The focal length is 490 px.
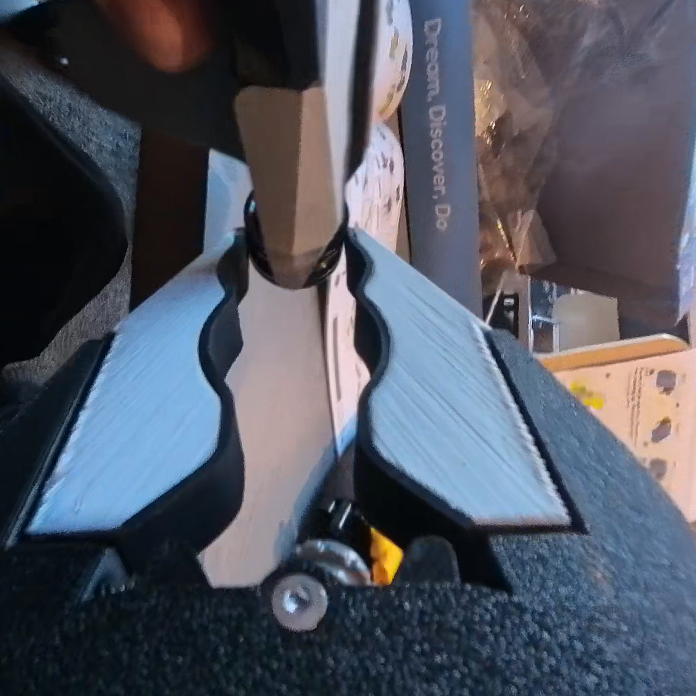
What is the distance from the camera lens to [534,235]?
488 millimetres

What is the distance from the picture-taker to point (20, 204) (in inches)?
8.92

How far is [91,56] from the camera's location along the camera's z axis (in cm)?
8.8

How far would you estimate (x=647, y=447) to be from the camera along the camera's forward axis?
70.4 centimetres

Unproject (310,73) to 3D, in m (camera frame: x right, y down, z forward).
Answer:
(-0.006, -0.043, 0.071)

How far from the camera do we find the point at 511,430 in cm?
8.1

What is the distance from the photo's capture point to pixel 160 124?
96 millimetres

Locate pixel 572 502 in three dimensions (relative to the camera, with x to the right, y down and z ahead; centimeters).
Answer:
(2.9, 2.0, 7.2)

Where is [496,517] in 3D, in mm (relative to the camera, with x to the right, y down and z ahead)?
(18, 21, 70)

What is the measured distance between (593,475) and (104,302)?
955mm

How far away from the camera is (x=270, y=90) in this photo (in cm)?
7.5

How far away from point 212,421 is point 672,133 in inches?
15.87

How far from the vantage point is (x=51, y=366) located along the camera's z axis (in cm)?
78.2

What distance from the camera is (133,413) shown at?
0.077 m

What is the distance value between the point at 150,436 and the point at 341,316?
198 millimetres
